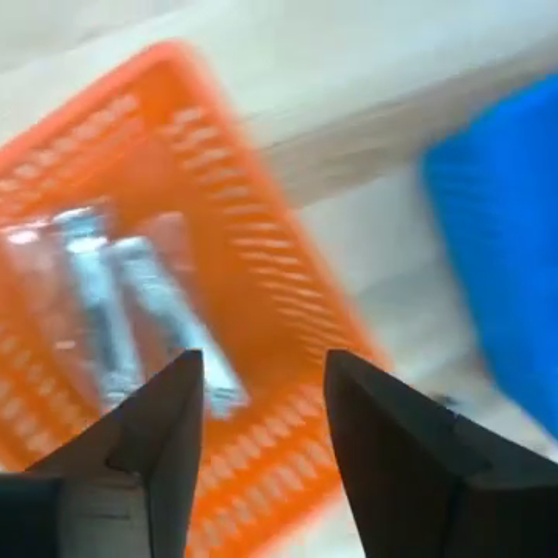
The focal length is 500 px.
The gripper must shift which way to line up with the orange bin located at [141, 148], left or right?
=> left
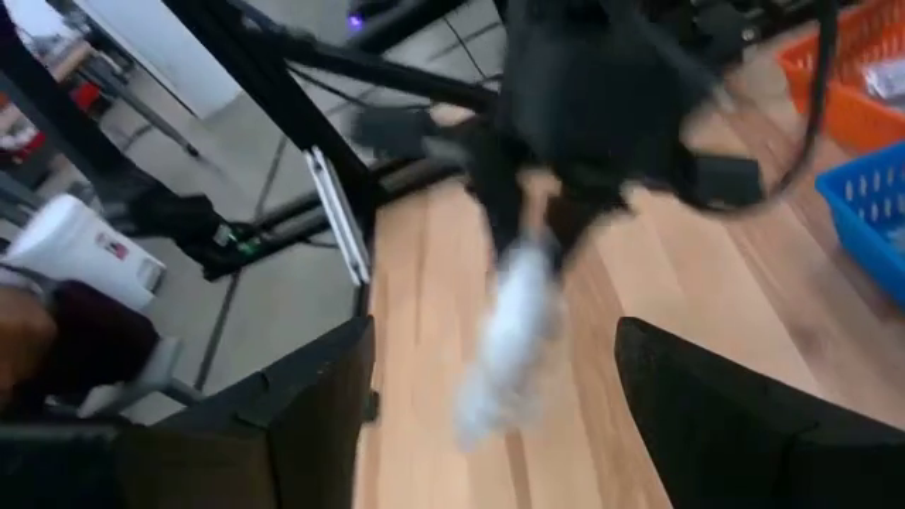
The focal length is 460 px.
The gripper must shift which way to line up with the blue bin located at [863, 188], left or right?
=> right
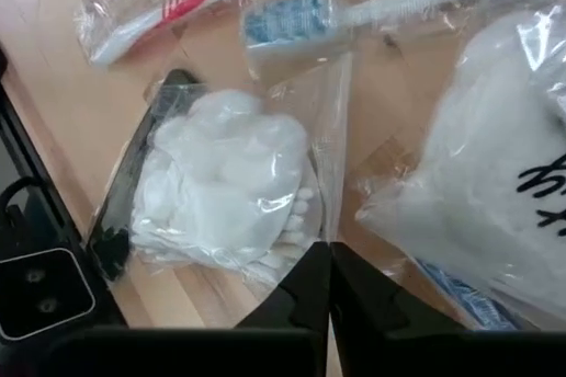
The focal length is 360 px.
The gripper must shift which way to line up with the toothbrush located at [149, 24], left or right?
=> left
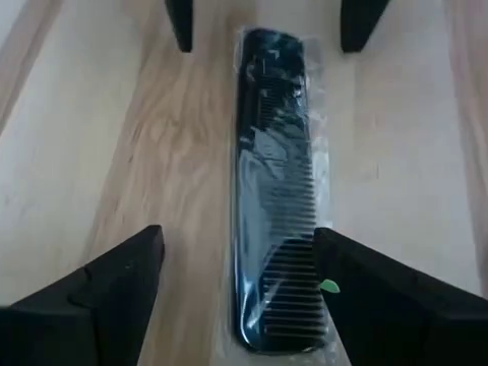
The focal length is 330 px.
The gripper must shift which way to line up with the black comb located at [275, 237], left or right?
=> right
